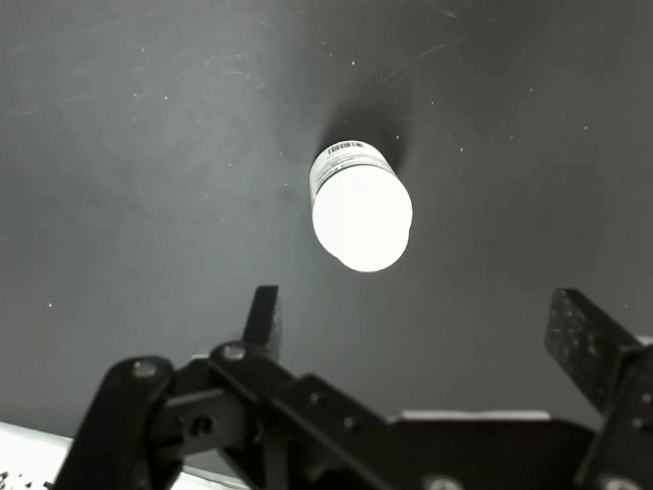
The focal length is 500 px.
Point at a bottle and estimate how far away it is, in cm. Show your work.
Position in the image: (362, 214)
Edge pixels: (311, 210), (411, 201)
Size in pixels = √((411 − 311)² + (210 − 201)²) = 100 px
True size ≈ 5.5 cm
Distance = focal length × true size / size in pixels = 500 × 5.5 / 100 = 27.5 cm
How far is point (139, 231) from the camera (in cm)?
35.3
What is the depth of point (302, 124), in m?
0.330
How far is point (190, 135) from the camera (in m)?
0.328
